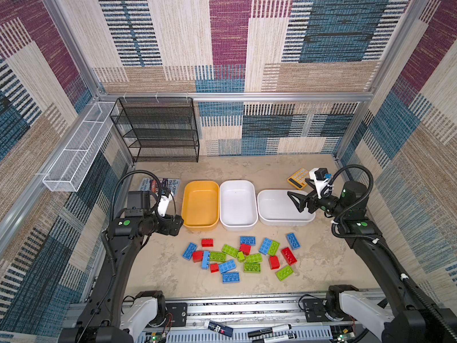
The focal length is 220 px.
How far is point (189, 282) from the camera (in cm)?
81.2
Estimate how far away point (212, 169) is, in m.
1.184
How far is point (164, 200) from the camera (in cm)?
71.2
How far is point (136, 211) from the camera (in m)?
0.582
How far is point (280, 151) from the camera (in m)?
1.270
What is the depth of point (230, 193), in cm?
107.3
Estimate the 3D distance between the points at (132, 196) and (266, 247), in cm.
56.3
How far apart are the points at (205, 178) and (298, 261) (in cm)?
59.2
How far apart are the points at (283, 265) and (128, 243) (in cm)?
60.6
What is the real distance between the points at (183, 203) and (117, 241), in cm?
47.0
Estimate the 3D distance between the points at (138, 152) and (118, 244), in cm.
75.2
